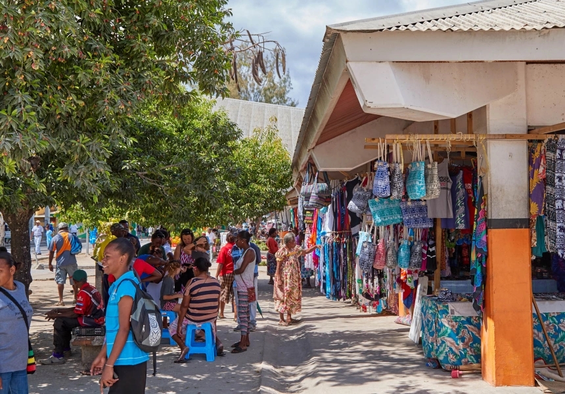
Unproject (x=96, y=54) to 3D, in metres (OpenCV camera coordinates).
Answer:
(-2.13, -1.62, 6.88)

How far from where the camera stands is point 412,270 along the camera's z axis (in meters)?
8.77

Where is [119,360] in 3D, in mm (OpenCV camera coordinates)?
(-1144, 1149, 4238)

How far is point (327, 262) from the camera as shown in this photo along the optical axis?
1419cm

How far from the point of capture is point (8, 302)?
4.96m

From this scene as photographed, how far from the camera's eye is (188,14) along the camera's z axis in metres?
8.18

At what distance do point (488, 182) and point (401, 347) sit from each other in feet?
11.2

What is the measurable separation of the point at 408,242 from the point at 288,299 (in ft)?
11.4

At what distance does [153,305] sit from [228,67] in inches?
203

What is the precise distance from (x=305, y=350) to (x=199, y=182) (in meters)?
3.21

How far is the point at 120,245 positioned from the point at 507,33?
4187 millimetres

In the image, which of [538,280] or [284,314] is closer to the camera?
[538,280]

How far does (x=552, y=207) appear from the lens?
6.35 meters

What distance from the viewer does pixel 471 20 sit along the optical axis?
643cm

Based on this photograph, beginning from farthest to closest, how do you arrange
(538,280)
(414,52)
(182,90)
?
(182,90)
(538,280)
(414,52)

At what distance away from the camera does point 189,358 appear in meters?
8.66

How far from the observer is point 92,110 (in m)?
6.82

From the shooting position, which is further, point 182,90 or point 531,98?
point 182,90

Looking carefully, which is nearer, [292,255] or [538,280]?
[538,280]

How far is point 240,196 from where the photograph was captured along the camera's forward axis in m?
19.6

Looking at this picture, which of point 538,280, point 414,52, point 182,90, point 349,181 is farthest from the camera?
point 349,181

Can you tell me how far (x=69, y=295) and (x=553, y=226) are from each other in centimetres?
1350

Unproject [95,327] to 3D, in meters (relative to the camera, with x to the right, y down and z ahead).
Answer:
(-2.48, 1.73, 8.00)
